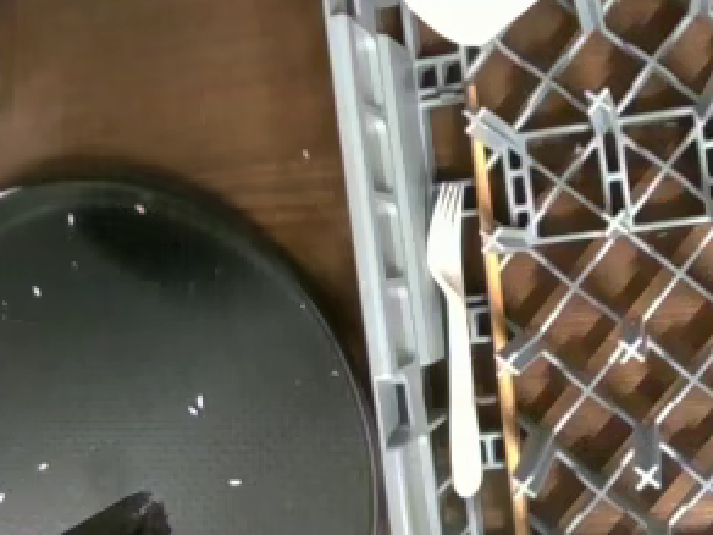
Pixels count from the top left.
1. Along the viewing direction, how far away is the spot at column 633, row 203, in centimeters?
That's 38.6 centimeters.
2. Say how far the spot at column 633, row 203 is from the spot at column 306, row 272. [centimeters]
About 18.8 centimeters apart.
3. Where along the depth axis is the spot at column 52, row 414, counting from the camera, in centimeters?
Roughly 52.6 centimeters from the viewpoint.
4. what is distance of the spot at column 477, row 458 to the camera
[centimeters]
The spot at column 477, row 458 sits about 40.7 centimeters away.
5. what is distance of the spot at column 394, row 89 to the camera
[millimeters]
The spot at column 394, row 89 sits about 386 millimeters away.
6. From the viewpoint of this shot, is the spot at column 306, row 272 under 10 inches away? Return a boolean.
false
